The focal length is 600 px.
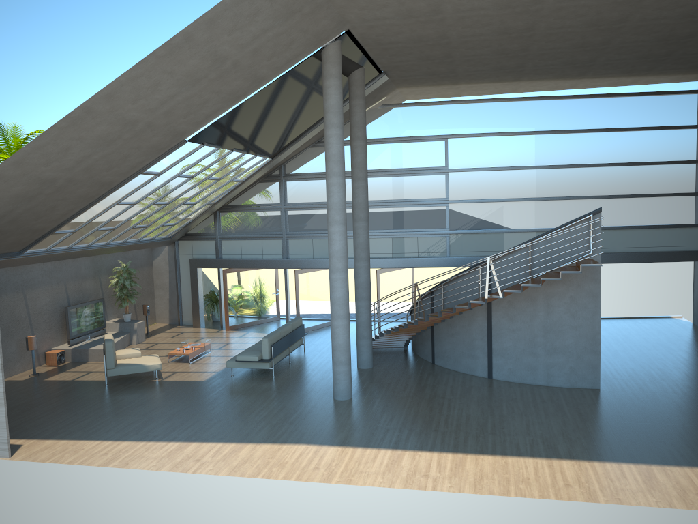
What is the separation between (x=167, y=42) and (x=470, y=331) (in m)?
8.53

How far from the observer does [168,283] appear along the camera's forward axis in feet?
67.6

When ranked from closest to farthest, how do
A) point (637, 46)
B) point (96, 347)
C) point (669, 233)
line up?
point (637, 46)
point (96, 347)
point (669, 233)

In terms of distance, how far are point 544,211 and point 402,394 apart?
7.96 meters

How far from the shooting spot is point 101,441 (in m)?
10.2

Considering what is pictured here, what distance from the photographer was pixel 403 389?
495 inches

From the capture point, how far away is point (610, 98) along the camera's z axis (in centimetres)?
1693

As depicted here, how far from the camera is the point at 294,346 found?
50.9 feet

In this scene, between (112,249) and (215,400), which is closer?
(215,400)

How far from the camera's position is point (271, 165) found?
1742 cm

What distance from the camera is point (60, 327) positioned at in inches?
639

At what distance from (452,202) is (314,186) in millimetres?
4143

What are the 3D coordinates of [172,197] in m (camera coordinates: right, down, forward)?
(-4.51, -1.64, 15.40)

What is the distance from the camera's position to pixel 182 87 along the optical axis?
989 centimetres

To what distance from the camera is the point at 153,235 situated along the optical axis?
1811cm

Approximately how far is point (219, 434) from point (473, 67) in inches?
410

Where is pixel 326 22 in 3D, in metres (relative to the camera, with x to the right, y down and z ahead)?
(-0.38, -4.15, 10.47)

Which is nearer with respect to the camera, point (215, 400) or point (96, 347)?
point (215, 400)

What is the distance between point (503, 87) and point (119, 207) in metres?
11.1

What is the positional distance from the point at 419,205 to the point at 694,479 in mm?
10828

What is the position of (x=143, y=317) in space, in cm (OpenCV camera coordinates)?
(-685, 185, 2016)

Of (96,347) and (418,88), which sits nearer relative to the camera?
(96,347)

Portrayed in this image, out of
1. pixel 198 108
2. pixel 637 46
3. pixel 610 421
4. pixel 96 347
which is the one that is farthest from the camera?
pixel 96 347
